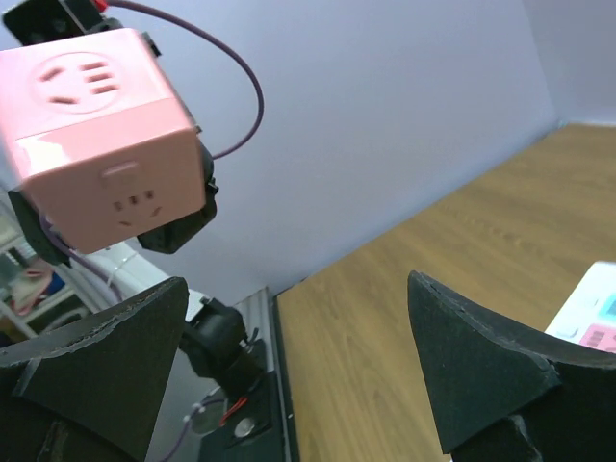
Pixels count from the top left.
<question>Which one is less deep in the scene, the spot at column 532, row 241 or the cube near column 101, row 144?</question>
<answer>I'd say the cube near column 101, row 144.</answer>
